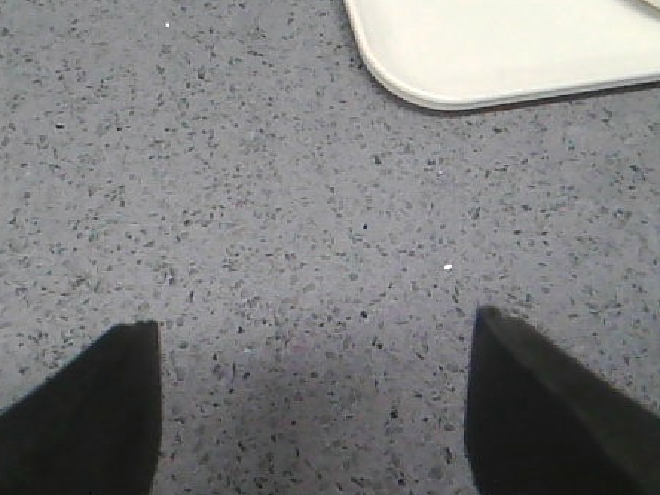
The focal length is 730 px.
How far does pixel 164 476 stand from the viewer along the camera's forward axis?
21.8cm

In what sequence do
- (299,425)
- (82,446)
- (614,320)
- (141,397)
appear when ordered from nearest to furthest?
1. (82,446)
2. (141,397)
3. (299,425)
4. (614,320)

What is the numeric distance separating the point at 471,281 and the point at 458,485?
66 millimetres

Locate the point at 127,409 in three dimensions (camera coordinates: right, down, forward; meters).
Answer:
(-0.027, 0.021, 0.098)

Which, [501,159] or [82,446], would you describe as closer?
[82,446]

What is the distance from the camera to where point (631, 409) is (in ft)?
0.28

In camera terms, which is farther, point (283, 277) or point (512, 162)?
point (512, 162)

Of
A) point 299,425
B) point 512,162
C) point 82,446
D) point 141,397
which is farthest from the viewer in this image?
point 512,162

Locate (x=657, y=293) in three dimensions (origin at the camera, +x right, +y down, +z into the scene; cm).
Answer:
(11.4, 1.6, 26.1)

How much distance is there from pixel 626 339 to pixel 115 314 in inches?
6.66

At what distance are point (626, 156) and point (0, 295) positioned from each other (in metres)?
0.23

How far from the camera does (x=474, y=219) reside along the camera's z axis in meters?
0.26

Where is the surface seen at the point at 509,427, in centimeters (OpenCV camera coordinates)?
(2.4, 2.4, 10.1)

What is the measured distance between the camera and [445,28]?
11.68 inches

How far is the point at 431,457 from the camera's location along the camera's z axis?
0.753 feet

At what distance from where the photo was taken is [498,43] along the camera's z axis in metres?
0.30

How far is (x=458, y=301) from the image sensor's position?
0.25 meters

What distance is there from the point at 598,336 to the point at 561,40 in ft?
0.41

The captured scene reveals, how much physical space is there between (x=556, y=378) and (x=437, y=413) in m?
0.15

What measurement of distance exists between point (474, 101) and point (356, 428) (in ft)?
0.41

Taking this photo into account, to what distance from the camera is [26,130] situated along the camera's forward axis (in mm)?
257

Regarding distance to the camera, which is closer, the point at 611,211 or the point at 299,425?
the point at 299,425

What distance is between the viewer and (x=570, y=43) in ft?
0.99
